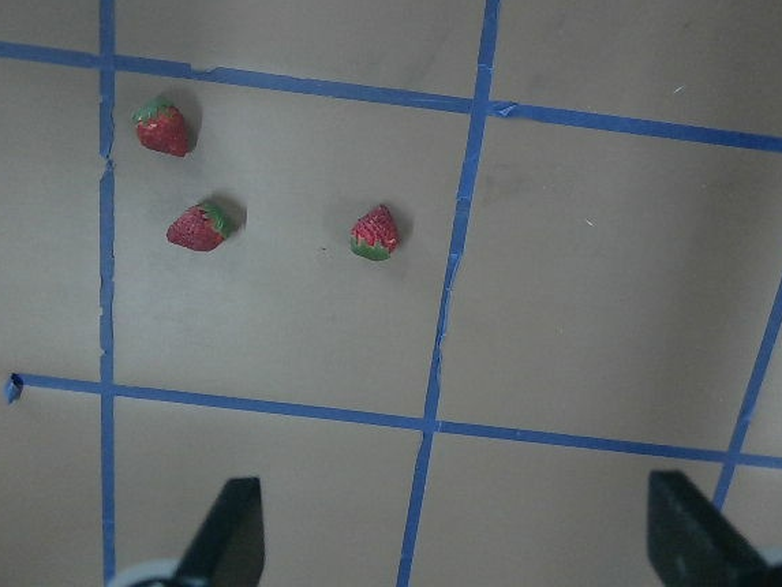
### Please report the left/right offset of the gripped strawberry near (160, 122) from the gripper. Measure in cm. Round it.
left by 16 cm

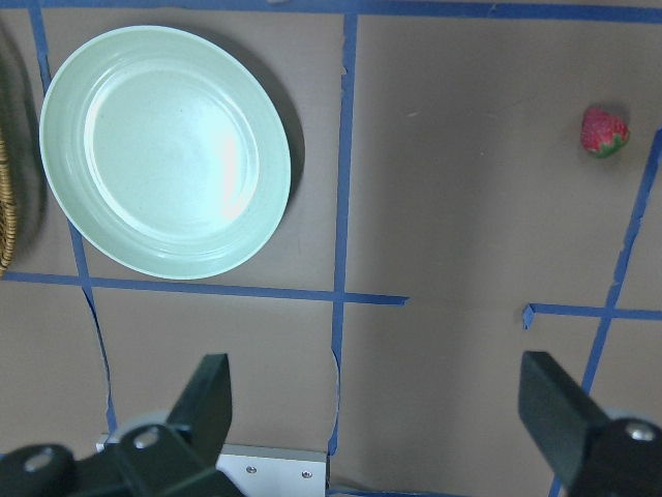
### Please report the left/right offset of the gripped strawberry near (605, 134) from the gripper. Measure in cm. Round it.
right by 17 cm

